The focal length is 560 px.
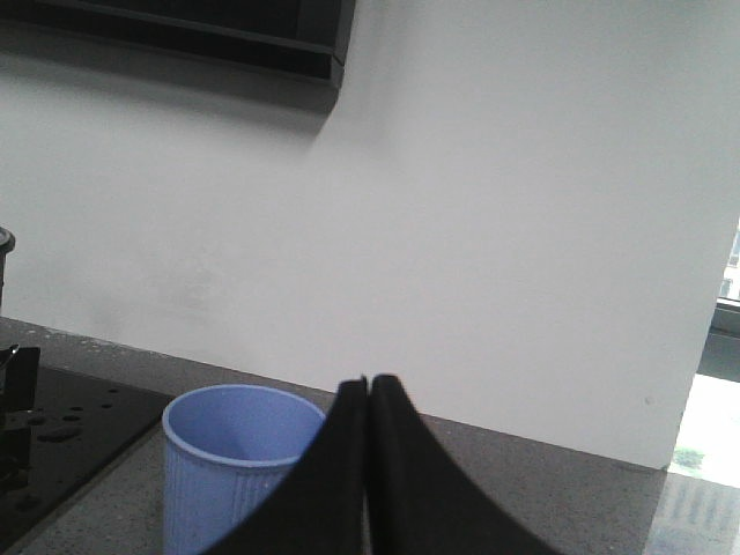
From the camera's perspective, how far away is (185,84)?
22.72 inches

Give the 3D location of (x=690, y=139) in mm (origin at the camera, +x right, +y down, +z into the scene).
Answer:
(288, -115, 521)

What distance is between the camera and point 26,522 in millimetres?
327

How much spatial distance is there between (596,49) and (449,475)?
0.54 metres

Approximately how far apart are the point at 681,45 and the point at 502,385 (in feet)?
1.18

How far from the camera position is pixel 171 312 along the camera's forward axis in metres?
0.61

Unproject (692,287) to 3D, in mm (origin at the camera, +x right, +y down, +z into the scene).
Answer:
(299, 21, 538)

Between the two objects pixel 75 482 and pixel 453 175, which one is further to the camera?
pixel 453 175

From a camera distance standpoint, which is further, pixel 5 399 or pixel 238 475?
pixel 5 399

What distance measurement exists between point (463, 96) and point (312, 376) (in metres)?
0.33

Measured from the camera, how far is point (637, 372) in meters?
0.56

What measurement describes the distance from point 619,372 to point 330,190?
1.115ft

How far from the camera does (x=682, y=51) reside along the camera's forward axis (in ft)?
1.68

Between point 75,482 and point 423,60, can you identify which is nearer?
point 75,482

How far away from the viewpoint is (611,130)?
534 millimetres

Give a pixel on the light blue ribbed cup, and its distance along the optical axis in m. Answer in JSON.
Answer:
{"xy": [227, 461], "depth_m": 0.243}

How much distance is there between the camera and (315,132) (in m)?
0.57

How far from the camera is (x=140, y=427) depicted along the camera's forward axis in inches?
17.63
